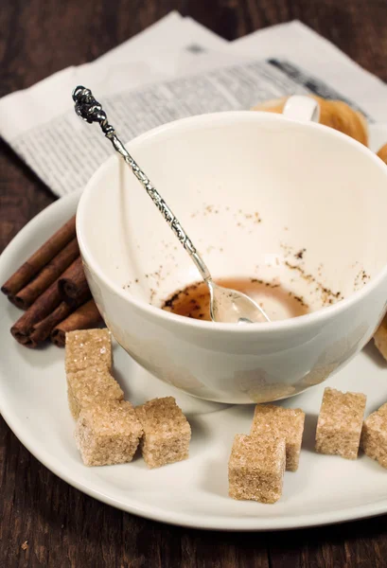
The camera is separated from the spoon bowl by 0.40 m.
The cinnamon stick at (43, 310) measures 0.01 m across.
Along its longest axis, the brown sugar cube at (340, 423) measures 0.02 m.
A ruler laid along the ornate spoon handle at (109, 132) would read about 0.08 m.
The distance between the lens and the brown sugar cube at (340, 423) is 0.35 m.
